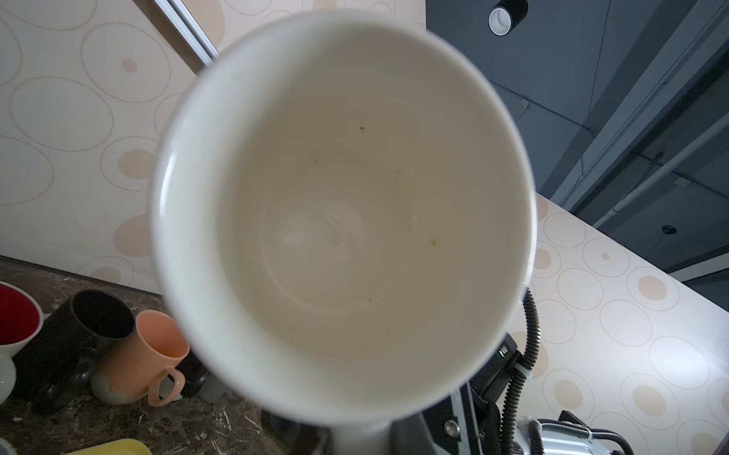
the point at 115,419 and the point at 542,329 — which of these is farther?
the point at 542,329

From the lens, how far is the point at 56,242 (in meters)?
0.467

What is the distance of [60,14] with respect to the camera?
0.333 m

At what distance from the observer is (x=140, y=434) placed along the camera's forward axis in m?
0.382

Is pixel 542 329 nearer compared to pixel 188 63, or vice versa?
pixel 188 63

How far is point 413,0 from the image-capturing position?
2.313 feet

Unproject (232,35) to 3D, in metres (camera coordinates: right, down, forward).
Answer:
(-0.227, -0.309, 0.468)

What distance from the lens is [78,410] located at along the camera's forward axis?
340mm

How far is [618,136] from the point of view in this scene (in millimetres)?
2200

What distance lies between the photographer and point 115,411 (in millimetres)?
376

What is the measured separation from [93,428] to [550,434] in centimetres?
50.9

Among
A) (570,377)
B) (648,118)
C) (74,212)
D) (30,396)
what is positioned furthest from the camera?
(648,118)

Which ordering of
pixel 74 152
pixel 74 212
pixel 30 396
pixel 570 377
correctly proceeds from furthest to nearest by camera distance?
pixel 570 377
pixel 74 212
pixel 74 152
pixel 30 396

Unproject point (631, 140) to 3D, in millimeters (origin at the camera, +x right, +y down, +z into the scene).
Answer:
(2016, -620, 2158)

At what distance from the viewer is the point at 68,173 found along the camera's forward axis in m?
0.427

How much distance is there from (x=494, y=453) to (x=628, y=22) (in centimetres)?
289.6

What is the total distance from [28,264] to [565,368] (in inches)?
43.68

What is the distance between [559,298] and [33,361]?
1.005 meters

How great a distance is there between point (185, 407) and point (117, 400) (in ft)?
0.391

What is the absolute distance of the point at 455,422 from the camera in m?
0.146

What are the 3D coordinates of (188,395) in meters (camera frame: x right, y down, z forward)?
(-0.281, 0.250, 0.438)

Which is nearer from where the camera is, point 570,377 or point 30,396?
point 30,396

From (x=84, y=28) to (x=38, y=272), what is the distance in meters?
0.353
